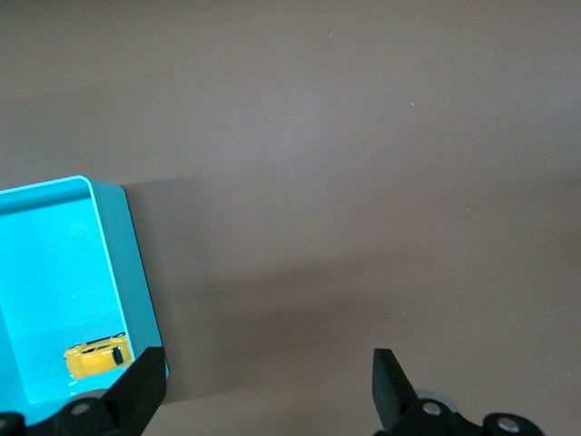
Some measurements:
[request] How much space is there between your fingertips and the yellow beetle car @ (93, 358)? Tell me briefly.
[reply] Measured from the fingertips, the yellow beetle car @ (93, 358) is 44.6 cm away.
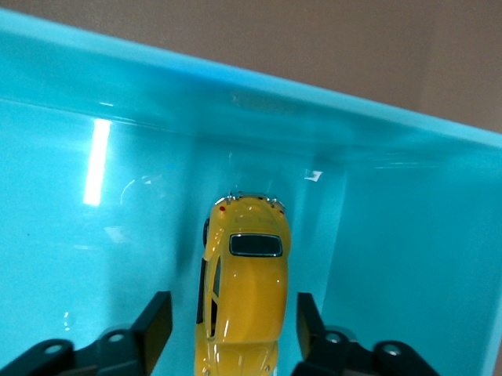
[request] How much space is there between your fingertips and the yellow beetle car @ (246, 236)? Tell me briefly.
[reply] Measured from the fingertips, the yellow beetle car @ (246, 236) is 4.5 cm away.
